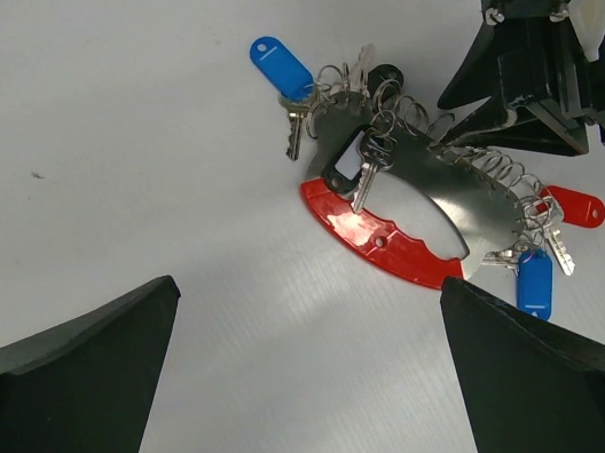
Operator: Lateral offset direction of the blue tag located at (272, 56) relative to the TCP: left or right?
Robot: Left.
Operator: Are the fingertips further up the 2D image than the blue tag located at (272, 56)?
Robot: No.
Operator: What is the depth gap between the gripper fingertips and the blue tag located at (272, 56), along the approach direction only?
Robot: 0.186 m.
